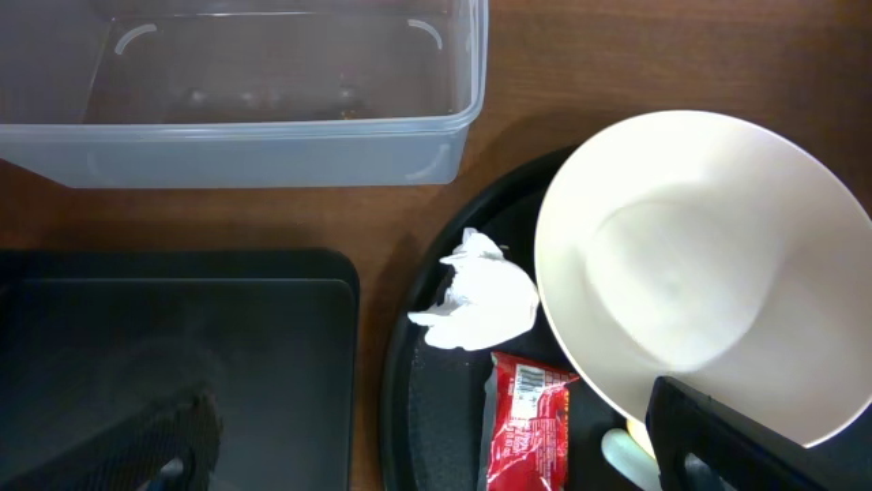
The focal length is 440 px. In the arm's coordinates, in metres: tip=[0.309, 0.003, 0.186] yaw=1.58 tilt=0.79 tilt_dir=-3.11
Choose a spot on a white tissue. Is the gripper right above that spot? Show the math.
White tissue: at (485, 313)
Spot straight below the gripper: (441, 403)
Offset right in the image ≈ 0.025 m
Offset up in the image ≈ 0.051 m
Image right, in the arm's axes = (cos(yaw), sin(yaw)) = (cos(1.58), sin(1.58)) = (-0.009, 1.000)
Image up, in the arm's axes = (-sin(yaw), cos(yaw)) = (-1.000, -0.009)
Move = offset right · image right + offset up · image up = 0.025 · (-0.009, 1.000) + 0.051 · (-1.000, -0.009) = (-0.051, 0.025) m
New position = tip + move = (0.309, 0.003) + (-0.051, 0.025) = (0.258, 0.028) m
Length of the move = √((-0.051)² + 0.025²) = 0.057 m
Lined up (within 0.02 m)? 0.057 ≥ 0.02, so no
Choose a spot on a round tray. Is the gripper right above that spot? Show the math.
Round tray: at (433, 377)
Spot straight below the gripper: (441, 403)
Offset right in the image ≈ -0.005 m
Offset up in the image ≈ 0.016 m
Image right, in the arm's axes = (cos(yaw), sin(yaw)) = (cos(1.58), sin(1.58)) = (-0.009, 1.000)
Image up, in the arm's axes = (-sin(yaw), cos(yaw)) = (-1.000, -0.009)
Move = offset right · image right + offset up · image up = -0.005 · (-0.009, 1.000) + 0.016 · (-1.000, -0.009) = (-0.016, -0.005) m
New position = tip + move = (0.309, 0.003) + (-0.016, -0.005) = (0.293, -0.002) m
Length of the move = √((-0.016)² + (-0.005)²) = 0.017 m
Lined up (within 0.02 m)? 0.017 < 0.02, so yes
